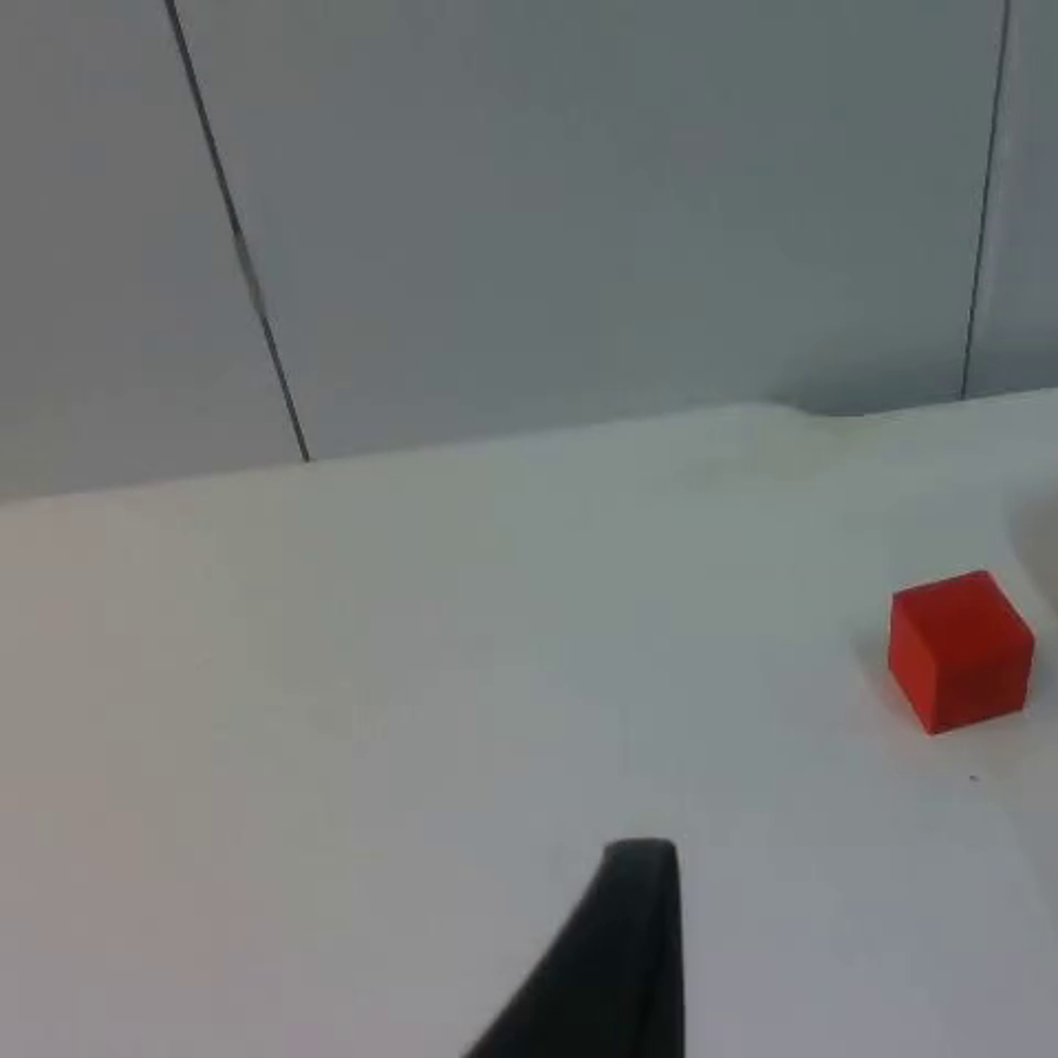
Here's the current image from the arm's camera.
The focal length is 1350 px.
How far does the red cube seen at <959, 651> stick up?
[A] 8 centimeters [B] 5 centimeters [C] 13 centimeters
[B]
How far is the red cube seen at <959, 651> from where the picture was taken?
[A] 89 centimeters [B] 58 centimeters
[B]
